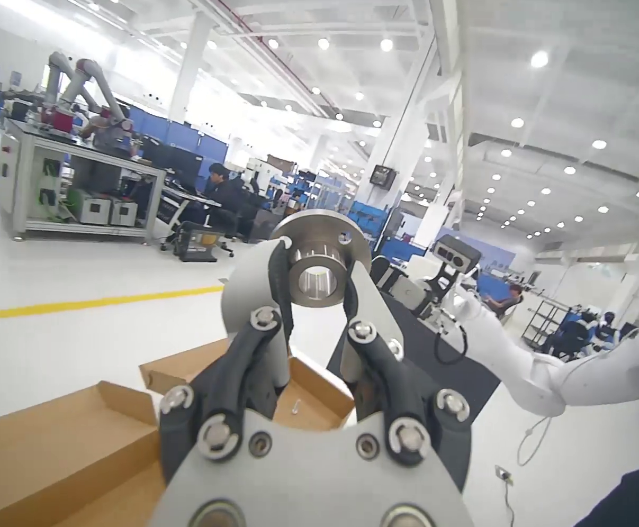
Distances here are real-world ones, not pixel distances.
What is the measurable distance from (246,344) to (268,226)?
512.0 centimetres

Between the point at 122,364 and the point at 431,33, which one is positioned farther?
the point at 431,33

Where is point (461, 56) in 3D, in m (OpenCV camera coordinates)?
(2.922, -4.252, 5.018)

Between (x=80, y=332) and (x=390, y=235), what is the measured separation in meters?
6.034

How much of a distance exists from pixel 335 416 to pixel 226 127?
25.767ft

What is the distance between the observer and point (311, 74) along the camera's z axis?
6831 mm

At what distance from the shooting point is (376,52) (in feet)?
17.880

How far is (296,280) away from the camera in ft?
0.430

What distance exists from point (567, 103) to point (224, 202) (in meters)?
6.813

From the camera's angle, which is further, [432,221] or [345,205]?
[432,221]

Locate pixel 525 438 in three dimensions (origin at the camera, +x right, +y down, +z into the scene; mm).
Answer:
(1857, 1573, 2120)

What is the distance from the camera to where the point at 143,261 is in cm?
262.0

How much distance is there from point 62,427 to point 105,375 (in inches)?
43.43

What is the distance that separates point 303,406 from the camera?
644mm

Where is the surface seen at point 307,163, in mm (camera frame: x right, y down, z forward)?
(-340, -2920, 7433)

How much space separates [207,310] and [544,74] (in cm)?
698.9

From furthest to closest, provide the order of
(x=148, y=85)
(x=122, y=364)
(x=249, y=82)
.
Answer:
1. (x=249, y=82)
2. (x=148, y=85)
3. (x=122, y=364)

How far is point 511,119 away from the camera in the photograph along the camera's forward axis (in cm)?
589.5

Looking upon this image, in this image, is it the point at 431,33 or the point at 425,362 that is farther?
the point at 431,33

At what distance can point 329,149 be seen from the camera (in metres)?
7.586

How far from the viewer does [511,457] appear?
1.833 metres

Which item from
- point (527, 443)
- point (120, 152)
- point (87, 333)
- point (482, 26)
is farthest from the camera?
point (482, 26)

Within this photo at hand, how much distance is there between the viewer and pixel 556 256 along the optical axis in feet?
20.653
